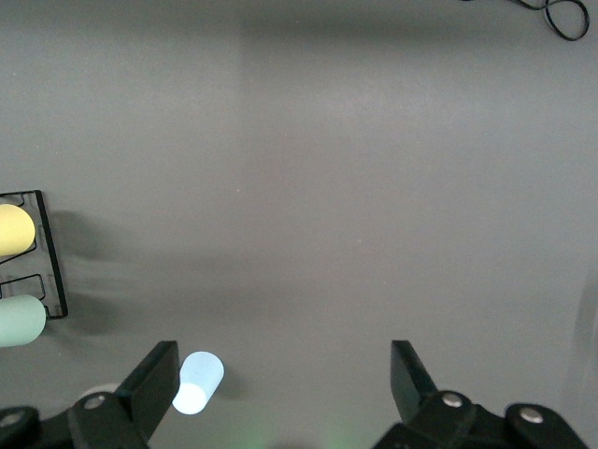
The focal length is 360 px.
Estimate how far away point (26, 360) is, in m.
0.66
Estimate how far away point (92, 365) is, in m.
0.66
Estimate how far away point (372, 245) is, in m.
0.61
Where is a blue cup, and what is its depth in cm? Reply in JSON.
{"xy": [196, 383], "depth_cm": 57.5}
